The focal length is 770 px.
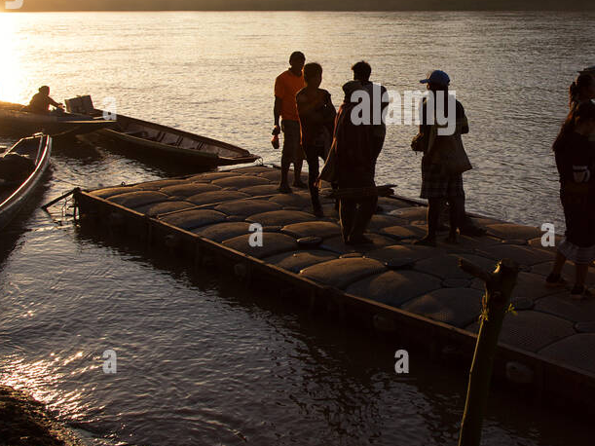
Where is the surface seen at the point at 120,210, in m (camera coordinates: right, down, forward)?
(-3.38, -0.27, 15.61)

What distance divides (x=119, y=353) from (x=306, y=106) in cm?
466

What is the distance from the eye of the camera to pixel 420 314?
925cm

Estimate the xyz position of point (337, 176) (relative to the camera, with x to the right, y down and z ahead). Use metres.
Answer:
(0.58, -0.66, 10.92)

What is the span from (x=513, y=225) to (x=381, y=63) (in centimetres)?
4538

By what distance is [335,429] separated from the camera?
8530 mm

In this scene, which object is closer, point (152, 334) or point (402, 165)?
point (152, 334)

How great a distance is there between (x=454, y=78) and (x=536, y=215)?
99.5ft

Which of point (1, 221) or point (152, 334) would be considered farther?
point (1, 221)

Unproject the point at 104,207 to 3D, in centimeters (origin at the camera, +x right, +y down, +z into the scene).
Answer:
(-378, -34, 1609)

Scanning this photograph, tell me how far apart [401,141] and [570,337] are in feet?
61.7

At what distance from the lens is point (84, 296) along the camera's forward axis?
13.1 metres

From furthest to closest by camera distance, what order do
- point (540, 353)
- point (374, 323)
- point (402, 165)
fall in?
point (402, 165) > point (374, 323) > point (540, 353)

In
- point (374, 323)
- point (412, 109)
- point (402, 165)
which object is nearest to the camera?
point (374, 323)

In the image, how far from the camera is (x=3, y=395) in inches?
375

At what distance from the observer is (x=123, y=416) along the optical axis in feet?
30.1

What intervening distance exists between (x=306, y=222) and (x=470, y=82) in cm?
3292

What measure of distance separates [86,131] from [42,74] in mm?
38913

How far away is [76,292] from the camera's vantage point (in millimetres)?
13262

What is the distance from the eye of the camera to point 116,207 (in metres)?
15.7

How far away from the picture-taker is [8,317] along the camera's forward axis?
12.4 metres

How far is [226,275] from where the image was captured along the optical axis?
12913 millimetres

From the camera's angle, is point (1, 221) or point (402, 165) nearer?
point (1, 221)
